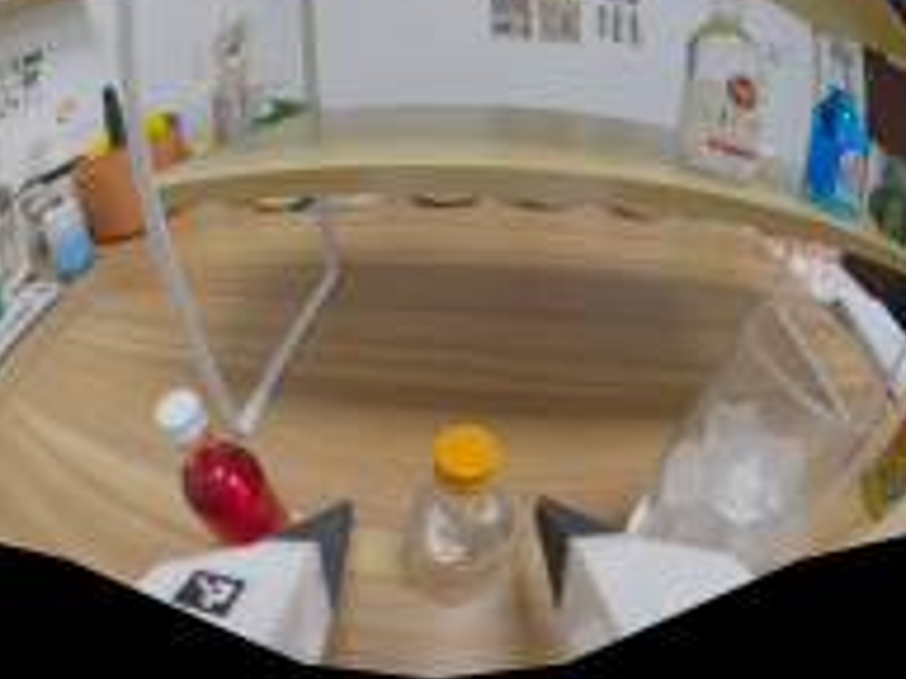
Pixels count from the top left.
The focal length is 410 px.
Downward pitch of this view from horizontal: 38°
